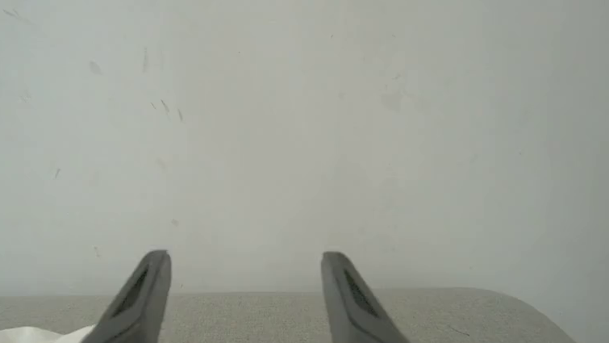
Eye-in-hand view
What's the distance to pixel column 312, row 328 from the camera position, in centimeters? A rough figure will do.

About 39 cm

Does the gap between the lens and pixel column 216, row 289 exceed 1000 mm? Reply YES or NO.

NO

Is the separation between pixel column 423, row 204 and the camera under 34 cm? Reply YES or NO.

NO

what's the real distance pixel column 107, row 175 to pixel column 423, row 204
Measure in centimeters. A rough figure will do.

About 43 cm

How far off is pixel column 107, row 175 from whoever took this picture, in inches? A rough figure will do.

About 20 in

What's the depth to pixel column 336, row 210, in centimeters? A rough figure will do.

About 56 cm

